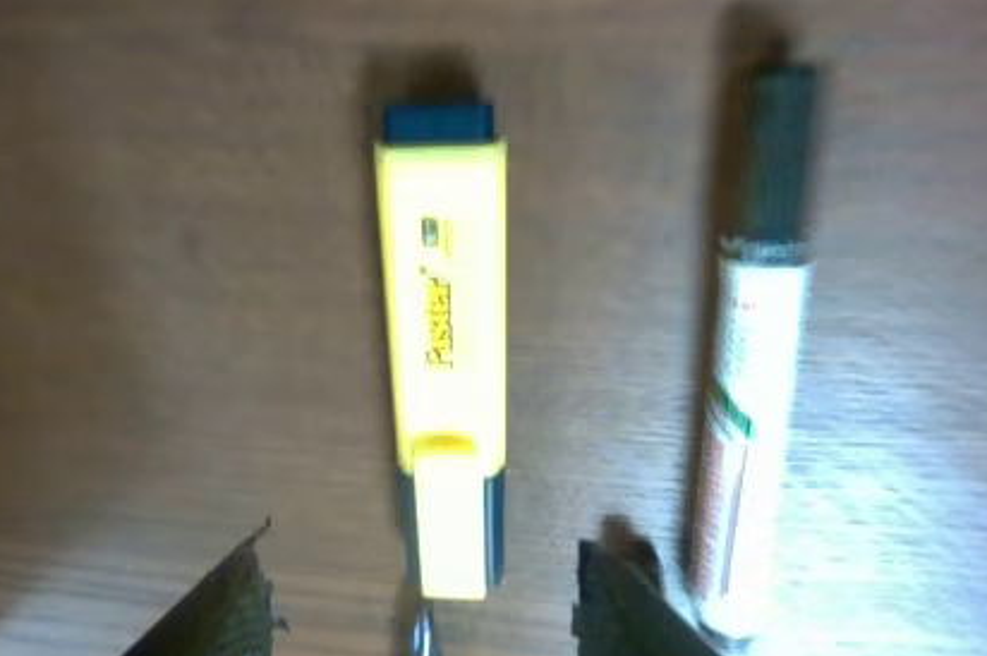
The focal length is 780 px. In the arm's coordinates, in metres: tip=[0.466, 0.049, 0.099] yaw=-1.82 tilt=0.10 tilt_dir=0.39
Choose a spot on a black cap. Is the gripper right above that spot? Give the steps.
Black cap: at (782, 104)
Where the gripper would land: (450, 343)
Error right in the image: about 0.061 m
Error up in the image: about 0.051 m
Image right, in the arm's axes = (cos(yaw), sin(yaw)) = (cos(-1.82), sin(-1.82)) = (-0.247, -0.969)
Image up, in the arm's axes = (-sin(yaw), cos(yaw)) = (0.969, -0.247)
Move = error right * image right + error up * image up = 0.061 * (-0.247, -0.969) + 0.051 * (0.969, -0.247) = (0.034, -0.072) m
Target = tip + move = (0.466, 0.049) + (0.034, -0.072) = (0.500, -0.023) m
Distance to move = sqrt(0.034^2 + (-0.072)^2) = 0.080 m
Lined up (within 0.02 m)? 0.080 >= 0.02, so no
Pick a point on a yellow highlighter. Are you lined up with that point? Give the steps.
Yellow highlighter: at (441, 152)
Where the gripper would land: (450, 343)
Error right in the image: about -0.002 m
Error up in the image: about 0.042 m
Image right, in the arm's axes = (cos(yaw), sin(yaw)) = (cos(-1.82), sin(-1.82)) = (-0.247, -0.969)
Image up, in the arm's axes = (-sin(yaw), cos(yaw)) = (0.969, -0.247)
Move = error right * image right + error up * image up = -0.002 * (-0.247, -0.969) + 0.042 * (0.969, -0.247) = (0.041, -0.008) m
Target = tip + move = (0.466, 0.049) + (0.041, -0.008) = (0.507, 0.041) m
Distance to move = sqrt(0.041^2 + (-0.008)^2) = 0.042 m
Lined up (within 0.02 m)? 0.042 >= 0.02, so no
